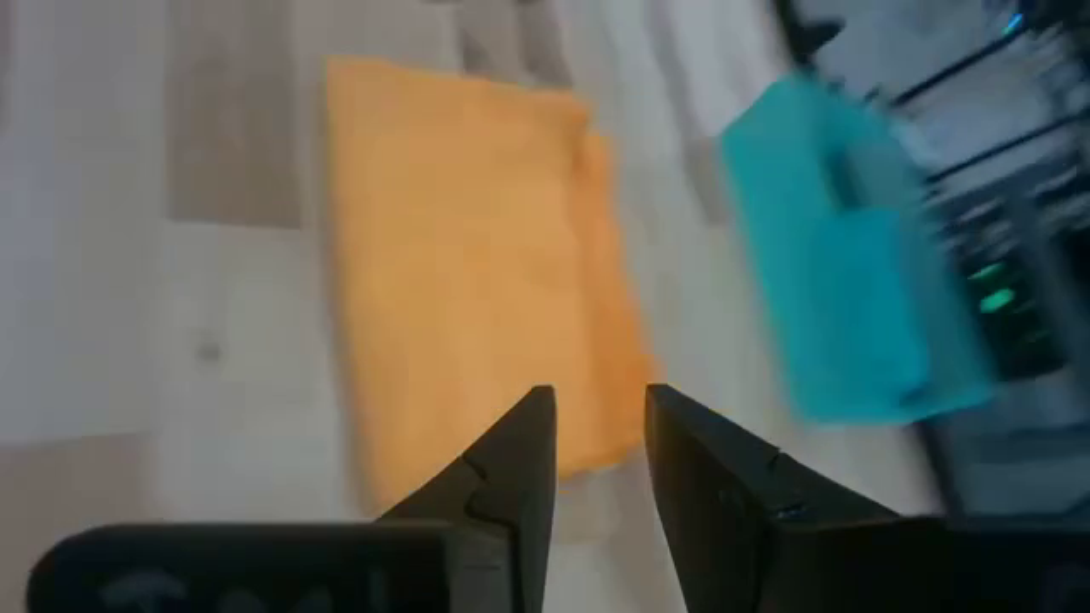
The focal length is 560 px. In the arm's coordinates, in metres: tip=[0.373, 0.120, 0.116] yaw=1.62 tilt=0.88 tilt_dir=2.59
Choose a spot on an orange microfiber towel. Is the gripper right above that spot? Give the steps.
Orange microfiber towel: pixel (486, 303)
Going straight down, the gripper lands at: (378, 448)
Gap right in the picture ~ 0.045 m
Gap up in the picture ~ 0.069 m
Picture right, in the arm's axes = (cos(yaw), sin(yaw)) = (cos(1.62), sin(1.62)) = (-0.049, 0.999)
Picture up, in the arm's axes = (-sin(yaw), cos(yaw)) = (-0.999, -0.049)
Move = gap right * picture right + gap up * picture up = 0.045 * (-0.049, 0.999) + 0.069 * (-0.999, -0.049) = (-0.071, 0.042) m
Target = tip + move = (0.373, 0.120) + (-0.071, 0.042) = (0.302, 0.162) m
Length of the move = sqrt((-0.071)**2 + 0.042**2) = 0.082 m
Lined up (within 0.02 m)? 0.082 >= 0.02, so no
